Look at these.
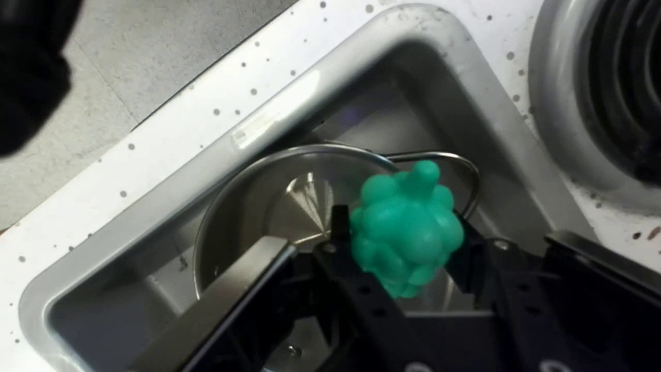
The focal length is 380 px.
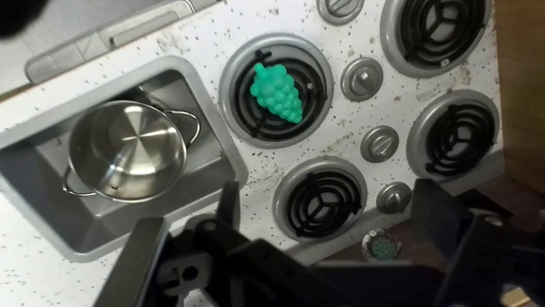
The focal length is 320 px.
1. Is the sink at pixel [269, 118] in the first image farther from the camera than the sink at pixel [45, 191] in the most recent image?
no
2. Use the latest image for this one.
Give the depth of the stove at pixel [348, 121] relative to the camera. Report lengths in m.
0.395m
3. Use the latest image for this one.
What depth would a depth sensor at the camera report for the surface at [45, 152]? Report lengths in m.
0.407m
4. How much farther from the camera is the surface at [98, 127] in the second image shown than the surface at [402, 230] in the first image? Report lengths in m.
0.239m
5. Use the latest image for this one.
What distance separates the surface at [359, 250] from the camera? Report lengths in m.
0.477m
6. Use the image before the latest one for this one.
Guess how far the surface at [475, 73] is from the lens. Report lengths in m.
0.154m
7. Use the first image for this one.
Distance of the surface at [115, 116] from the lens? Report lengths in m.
0.731m
